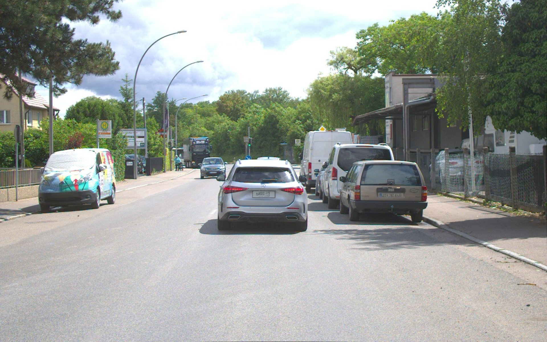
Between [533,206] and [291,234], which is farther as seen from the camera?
[533,206]

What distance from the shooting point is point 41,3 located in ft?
77.1

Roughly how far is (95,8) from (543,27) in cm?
1179

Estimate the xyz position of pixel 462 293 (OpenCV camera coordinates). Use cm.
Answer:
(214, 141, 1097)

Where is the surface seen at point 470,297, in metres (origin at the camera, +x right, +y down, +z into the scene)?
(2.19, 1.41, 10.72)

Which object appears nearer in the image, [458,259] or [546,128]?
[458,259]

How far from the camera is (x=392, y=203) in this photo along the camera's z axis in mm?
21893

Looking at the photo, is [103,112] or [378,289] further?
[103,112]

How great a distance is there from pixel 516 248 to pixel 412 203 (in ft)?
18.6

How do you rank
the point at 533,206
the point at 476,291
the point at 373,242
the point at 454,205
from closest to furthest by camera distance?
the point at 476,291 < the point at 373,242 < the point at 533,206 < the point at 454,205

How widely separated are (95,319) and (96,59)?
20090 millimetres

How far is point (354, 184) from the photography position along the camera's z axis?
2412 centimetres

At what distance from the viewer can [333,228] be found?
2088 centimetres

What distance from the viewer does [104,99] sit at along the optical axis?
55923 millimetres

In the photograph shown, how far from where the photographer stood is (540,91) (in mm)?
19671

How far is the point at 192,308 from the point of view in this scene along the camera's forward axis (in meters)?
9.77

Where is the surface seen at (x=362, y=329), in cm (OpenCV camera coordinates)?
(83, 146, 885)

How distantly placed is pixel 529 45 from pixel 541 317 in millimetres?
12130

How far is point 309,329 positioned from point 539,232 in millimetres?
11129

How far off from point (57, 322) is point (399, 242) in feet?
31.6

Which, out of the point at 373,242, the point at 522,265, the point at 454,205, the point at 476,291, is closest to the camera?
the point at 476,291

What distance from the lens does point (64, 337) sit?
8.17 metres

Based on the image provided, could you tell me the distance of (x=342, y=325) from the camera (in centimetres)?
885
